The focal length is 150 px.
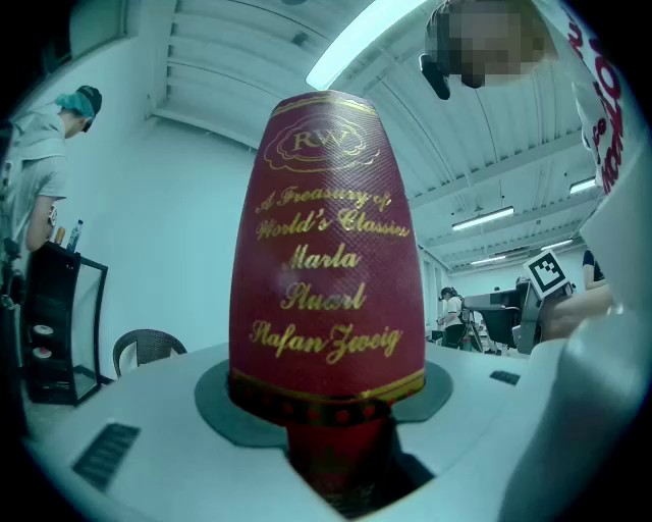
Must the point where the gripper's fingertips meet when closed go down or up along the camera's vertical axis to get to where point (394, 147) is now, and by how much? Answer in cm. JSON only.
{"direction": "up", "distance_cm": 145.9}

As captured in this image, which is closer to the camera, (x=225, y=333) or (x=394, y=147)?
(x=225, y=333)

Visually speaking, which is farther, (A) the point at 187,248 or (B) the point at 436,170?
(B) the point at 436,170

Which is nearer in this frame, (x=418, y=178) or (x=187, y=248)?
(x=187, y=248)

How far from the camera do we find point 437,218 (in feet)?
9.099

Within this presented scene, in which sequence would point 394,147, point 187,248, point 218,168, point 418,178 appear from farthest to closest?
point 418,178 → point 394,147 → point 218,168 → point 187,248

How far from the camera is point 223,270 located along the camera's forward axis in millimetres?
1258

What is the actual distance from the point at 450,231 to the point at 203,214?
4663 mm

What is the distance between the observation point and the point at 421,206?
228.1 centimetres

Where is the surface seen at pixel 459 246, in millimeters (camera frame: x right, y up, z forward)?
(3892, 416, 3671)

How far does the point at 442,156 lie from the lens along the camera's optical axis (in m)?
1.496

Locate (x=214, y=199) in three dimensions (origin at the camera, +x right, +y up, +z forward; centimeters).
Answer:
(-112.8, 61.5, 128.6)

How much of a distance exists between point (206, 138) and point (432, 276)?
5.794 m

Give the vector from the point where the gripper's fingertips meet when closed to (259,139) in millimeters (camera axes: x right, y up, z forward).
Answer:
(-804, 1484, 1340)

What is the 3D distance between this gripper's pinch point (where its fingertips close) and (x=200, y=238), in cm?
160.1

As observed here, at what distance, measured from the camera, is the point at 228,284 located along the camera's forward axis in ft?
4.135

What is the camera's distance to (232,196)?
1403 mm

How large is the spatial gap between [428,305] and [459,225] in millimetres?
2496

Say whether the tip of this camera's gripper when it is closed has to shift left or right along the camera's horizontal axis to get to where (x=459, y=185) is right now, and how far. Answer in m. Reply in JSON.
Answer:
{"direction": "right", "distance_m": 1.988}

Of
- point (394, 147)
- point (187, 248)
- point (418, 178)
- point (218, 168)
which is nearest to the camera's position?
point (187, 248)

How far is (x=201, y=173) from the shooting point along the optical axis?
1217mm

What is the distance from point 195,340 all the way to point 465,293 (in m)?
6.535

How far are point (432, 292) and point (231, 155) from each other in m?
5.428

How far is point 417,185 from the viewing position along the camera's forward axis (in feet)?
6.811

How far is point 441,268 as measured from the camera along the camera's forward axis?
4.360 m

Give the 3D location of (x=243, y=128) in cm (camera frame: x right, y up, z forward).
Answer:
(-97.0, 154.2, 134.4)

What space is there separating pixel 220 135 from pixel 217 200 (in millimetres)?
955
